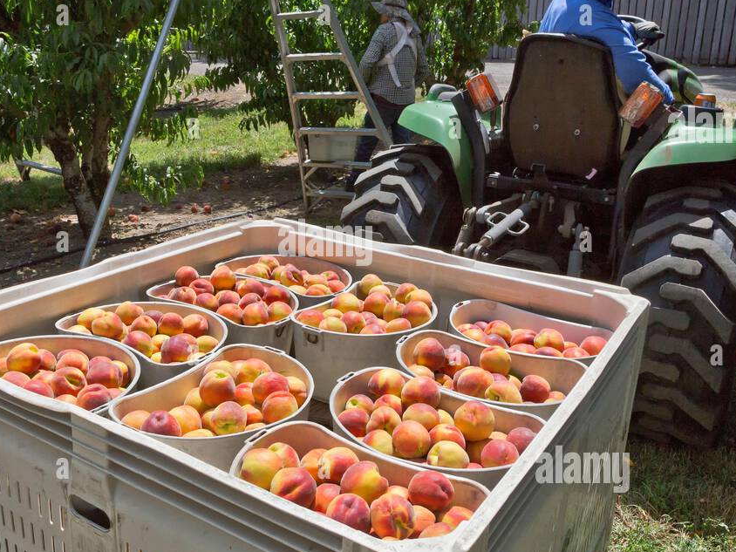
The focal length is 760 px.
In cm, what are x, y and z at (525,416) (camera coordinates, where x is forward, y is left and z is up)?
(180, -37, -33)

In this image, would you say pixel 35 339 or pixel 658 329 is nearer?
pixel 35 339

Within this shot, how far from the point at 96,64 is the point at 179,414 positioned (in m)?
4.06

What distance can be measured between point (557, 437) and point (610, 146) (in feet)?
7.93

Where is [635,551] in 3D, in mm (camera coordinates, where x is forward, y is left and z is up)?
(2776, -957, -991)

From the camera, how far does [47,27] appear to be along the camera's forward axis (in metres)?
5.10

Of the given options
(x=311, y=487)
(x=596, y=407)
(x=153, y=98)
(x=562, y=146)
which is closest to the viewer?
(x=311, y=487)

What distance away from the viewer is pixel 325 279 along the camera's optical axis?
268 centimetres

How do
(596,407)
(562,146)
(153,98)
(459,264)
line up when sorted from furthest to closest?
(153,98)
(562,146)
(459,264)
(596,407)

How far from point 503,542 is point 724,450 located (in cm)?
244

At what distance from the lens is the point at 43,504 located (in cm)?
156

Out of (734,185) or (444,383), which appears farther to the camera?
(734,185)

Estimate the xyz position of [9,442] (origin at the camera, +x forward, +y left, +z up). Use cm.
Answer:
(159, 77, -36)

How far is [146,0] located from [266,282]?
3.35 meters

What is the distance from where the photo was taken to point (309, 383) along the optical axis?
6.40 feet

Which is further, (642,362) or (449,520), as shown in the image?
(642,362)

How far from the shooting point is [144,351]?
2095mm

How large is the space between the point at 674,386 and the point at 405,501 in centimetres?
206

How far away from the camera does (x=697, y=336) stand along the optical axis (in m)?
3.04

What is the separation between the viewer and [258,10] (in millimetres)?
8302

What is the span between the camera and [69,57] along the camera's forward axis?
5152mm

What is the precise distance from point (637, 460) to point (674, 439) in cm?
19

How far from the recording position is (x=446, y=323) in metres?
2.53
